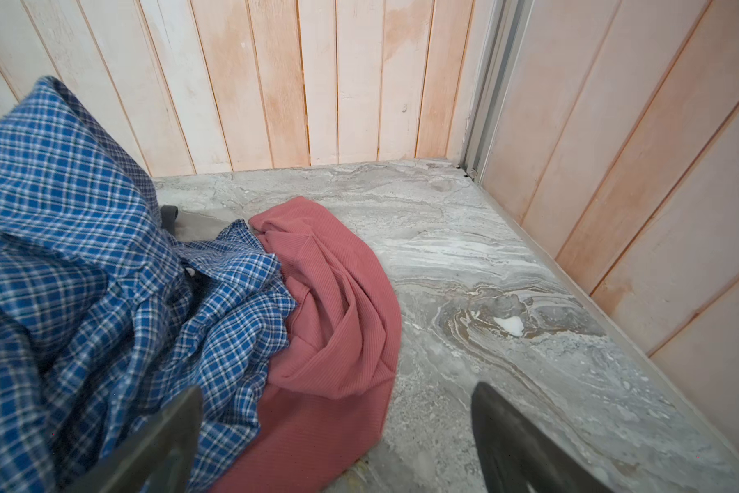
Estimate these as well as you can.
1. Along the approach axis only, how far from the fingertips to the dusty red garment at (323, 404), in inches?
Still 1.7 inches.
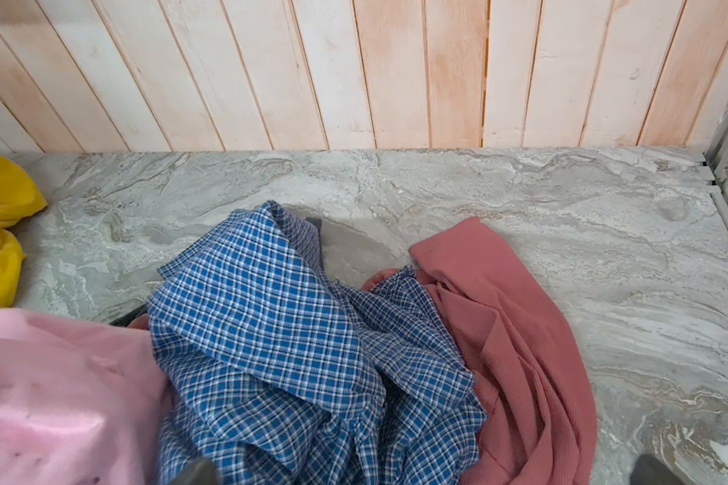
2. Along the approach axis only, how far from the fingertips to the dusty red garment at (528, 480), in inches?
Still 4.0 inches.
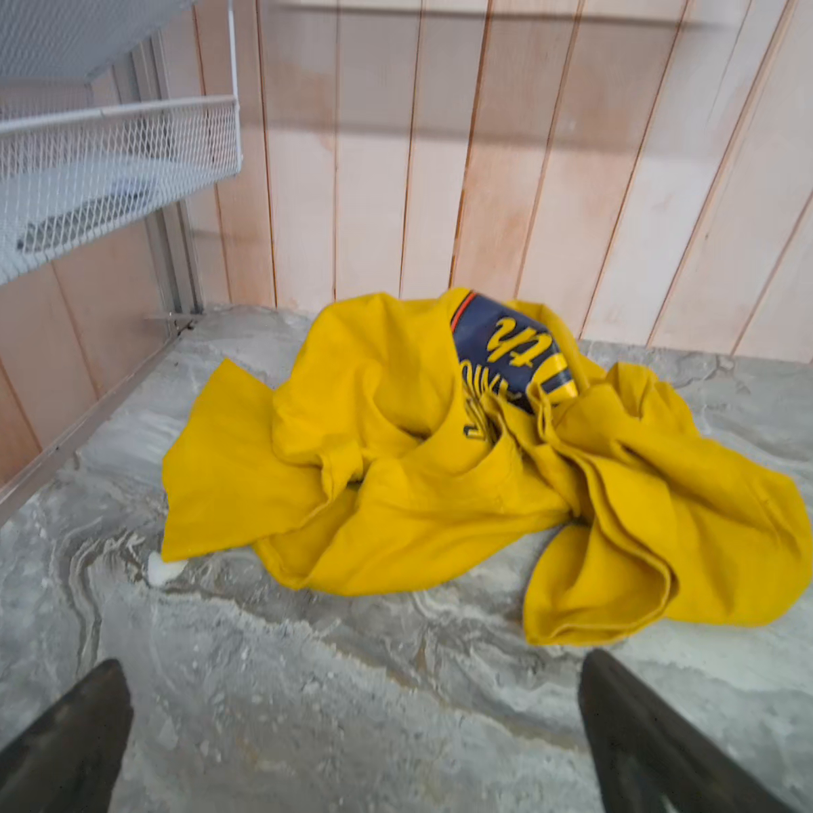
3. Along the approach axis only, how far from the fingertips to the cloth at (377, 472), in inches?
Still 5.6 inches.
